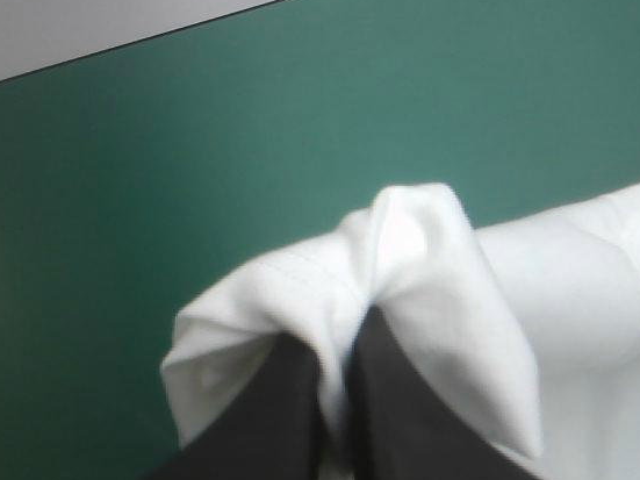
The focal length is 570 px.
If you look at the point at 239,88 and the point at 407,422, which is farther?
the point at 239,88

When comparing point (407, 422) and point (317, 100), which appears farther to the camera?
point (317, 100)

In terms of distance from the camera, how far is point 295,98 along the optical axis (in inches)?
13.98

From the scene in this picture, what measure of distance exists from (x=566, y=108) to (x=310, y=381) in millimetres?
325

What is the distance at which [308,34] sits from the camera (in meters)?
0.371

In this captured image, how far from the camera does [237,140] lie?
1.131 ft

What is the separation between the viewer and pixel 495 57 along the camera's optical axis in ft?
1.202

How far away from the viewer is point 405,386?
87 millimetres

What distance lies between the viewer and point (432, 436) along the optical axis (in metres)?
0.074

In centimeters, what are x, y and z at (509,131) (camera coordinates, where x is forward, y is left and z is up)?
(34.8, -11.7, 6.7)

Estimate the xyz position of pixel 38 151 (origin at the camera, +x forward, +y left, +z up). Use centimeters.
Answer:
(34.1, 16.5, 5.2)

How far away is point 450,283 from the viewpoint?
11.9 centimetres

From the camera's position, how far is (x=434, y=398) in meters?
0.084

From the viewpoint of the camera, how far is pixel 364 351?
97 millimetres

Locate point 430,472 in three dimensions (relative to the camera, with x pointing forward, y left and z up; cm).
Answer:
(6.6, -1.2, -2.6)

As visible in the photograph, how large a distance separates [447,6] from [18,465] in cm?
36.1

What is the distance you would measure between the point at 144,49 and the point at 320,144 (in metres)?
0.132

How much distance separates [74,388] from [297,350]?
0.778 feet

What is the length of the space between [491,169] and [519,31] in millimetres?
106

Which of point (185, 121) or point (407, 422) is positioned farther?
point (185, 121)

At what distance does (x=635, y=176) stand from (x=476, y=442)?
322 mm
